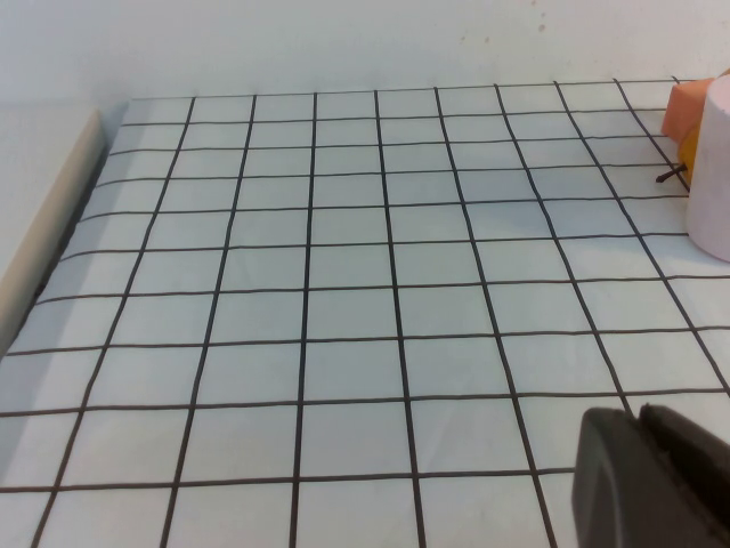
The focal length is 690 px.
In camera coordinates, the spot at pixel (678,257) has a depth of 16.1 inches.
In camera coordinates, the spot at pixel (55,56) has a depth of 21.9 inches.
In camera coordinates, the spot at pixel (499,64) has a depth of 23.0 inches.
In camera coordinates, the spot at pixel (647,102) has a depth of 22.3 inches.
